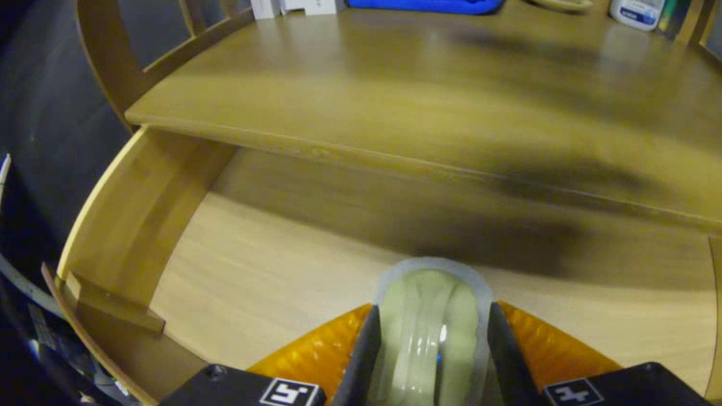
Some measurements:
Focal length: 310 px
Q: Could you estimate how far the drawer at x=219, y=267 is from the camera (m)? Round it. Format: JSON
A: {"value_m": 0.23}
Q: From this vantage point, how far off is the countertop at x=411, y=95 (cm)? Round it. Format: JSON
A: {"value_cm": 13}
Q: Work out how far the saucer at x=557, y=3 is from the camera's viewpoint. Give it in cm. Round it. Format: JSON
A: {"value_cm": 20}
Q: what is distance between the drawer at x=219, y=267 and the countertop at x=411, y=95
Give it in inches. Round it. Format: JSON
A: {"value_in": 8}
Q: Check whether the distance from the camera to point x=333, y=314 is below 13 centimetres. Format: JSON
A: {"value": false}
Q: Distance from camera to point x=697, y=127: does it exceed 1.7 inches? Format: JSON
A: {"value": true}
